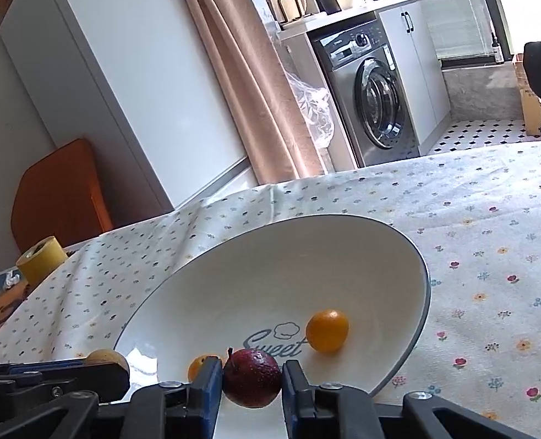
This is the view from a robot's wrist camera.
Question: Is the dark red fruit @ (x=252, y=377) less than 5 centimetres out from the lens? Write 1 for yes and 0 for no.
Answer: 0

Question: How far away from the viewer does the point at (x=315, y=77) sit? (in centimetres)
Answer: From the lens, the point at (x=315, y=77) is about 151.1 centimetres away.

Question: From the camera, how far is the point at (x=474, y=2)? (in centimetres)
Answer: Measured from the camera, the point at (x=474, y=2) is 208.2 centimetres away.

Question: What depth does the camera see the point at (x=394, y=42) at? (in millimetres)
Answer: The point at (x=394, y=42) lies at roughly 1923 millimetres from the camera.

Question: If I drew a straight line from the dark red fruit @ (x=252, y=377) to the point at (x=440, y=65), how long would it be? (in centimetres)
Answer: The 3D distance between the dark red fruit @ (x=252, y=377) and the point at (x=440, y=65) comes to 270.9 centimetres.

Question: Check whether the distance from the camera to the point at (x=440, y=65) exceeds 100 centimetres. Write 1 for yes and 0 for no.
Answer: 1

